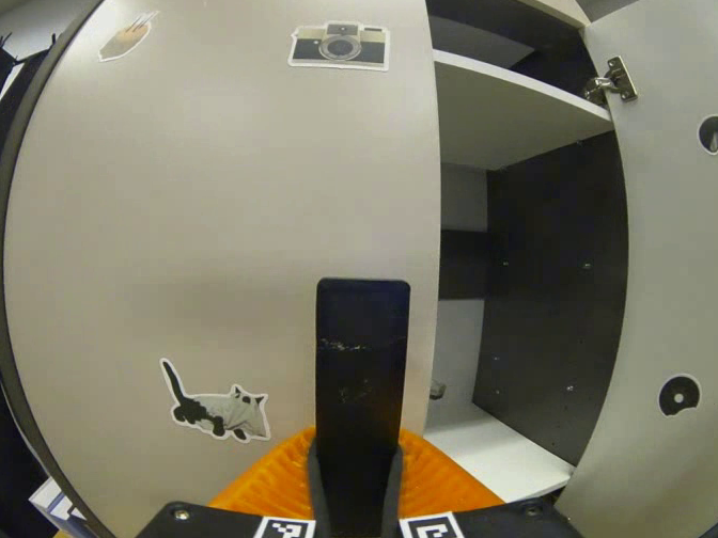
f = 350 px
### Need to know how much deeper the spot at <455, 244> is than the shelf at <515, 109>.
0.233 metres.

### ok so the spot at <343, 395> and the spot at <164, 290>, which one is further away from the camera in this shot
The spot at <164, 290>.

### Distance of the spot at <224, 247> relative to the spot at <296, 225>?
0.038 metres.

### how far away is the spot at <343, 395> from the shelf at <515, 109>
0.332 metres.

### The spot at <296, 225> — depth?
0.163 metres.

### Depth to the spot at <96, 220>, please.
0.149 metres.

